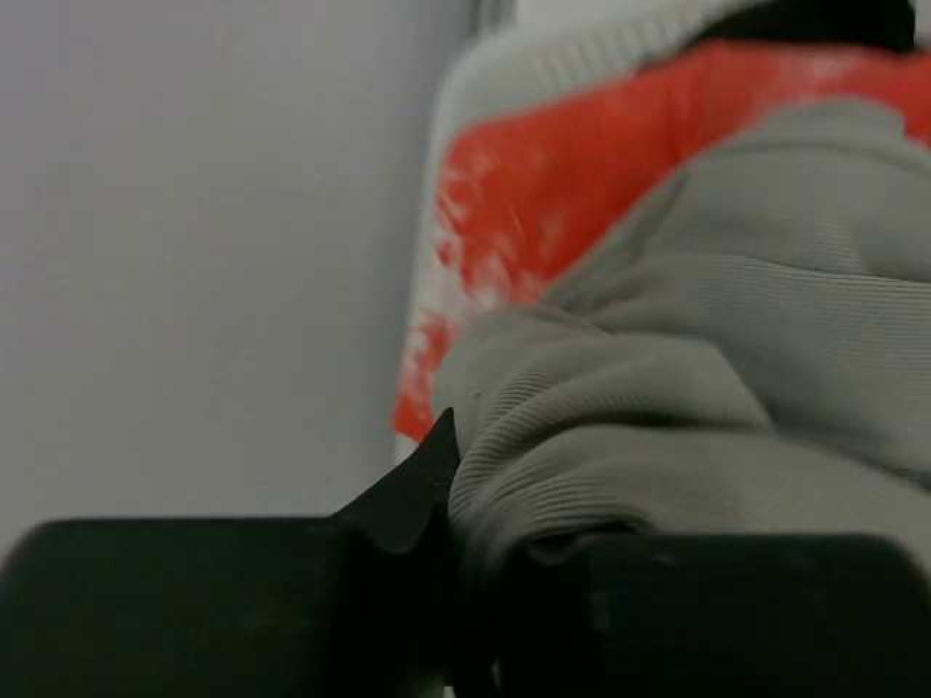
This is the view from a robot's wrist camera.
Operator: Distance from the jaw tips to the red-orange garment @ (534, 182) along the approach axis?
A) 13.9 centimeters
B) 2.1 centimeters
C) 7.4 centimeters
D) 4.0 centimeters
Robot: A) 13.9 centimeters
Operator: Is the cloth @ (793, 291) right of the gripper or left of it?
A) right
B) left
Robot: A) right
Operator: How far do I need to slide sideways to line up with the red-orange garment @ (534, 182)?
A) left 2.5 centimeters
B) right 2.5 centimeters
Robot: B) right 2.5 centimeters
